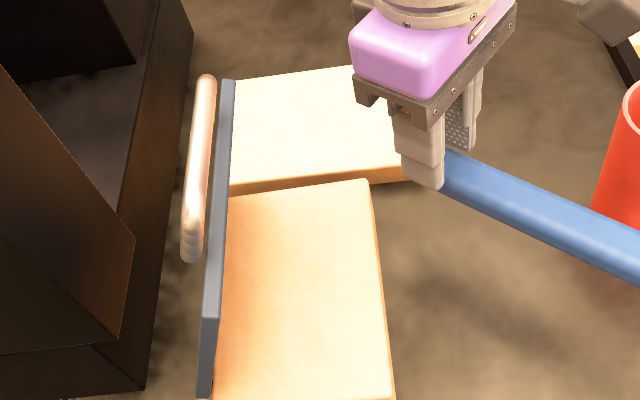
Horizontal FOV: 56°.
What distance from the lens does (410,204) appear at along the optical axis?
520 millimetres

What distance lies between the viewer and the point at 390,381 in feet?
1.25

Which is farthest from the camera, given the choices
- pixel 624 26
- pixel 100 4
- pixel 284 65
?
pixel 284 65

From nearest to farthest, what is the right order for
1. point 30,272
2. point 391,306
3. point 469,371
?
point 30,272
point 469,371
point 391,306

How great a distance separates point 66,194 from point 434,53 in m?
0.22

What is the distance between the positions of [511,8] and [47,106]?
41.5cm

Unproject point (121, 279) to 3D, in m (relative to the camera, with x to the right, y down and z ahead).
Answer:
(-0.134, 0.054, 0.402)

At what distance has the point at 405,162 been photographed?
0.39 metres

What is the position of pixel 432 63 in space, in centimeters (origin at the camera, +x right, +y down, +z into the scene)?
(5.4, -6.5, 28.5)

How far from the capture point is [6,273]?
0.32 meters

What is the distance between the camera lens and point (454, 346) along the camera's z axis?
438 millimetres

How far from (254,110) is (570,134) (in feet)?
0.97

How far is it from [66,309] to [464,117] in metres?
0.27

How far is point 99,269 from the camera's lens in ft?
1.23

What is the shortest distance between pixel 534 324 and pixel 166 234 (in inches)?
12.67

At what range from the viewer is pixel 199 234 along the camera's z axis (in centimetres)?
30.4

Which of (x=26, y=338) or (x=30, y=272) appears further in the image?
(x=26, y=338)

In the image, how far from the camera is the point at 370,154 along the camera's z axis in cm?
52.9

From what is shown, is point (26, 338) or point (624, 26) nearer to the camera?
point (624, 26)

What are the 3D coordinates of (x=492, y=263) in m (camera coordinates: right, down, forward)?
(0.136, 0.050, 0.472)

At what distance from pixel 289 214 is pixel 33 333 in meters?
0.20

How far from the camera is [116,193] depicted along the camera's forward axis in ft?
1.53

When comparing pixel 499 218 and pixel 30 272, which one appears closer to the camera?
pixel 30 272
